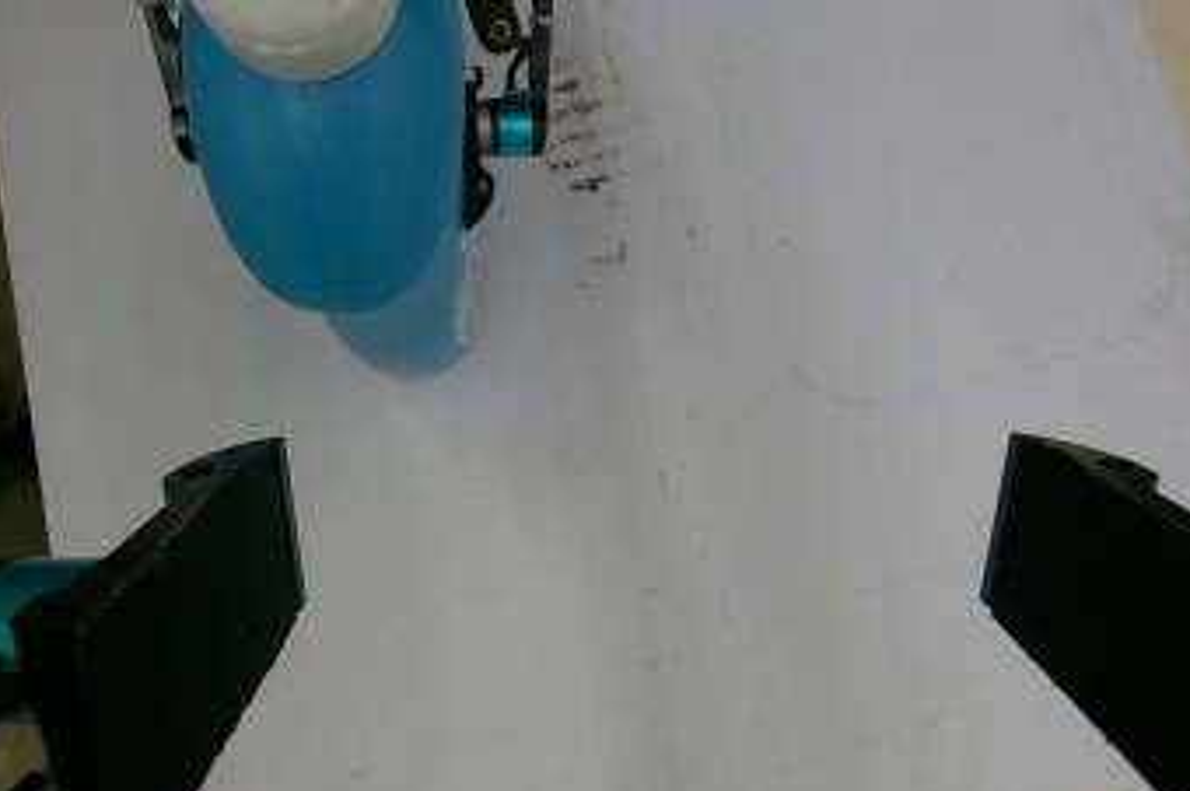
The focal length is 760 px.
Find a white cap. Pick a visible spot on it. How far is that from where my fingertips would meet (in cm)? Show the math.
Where the fingertips would meet: pixel (618, 463), depth ≈ 11.2 cm
White cap: pixel (306, 40), depth ≈ 12.3 cm
Ahead = object depth - fingertip depth = 12.3 - 11.2 = 1.1 cm
Right of the fingertips ≈ -5.0 cm
Down from the fingertips ≈ -6.8 cm
Straight-line distance = sqrt(ahead^2 + right^2 + down^2) = sqrt(1.1^2 + (-5.0)^2 + (-6.8)^2) = 8.5 cm
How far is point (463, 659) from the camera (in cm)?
29.0
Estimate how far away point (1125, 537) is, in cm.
7.7
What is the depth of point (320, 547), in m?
0.294
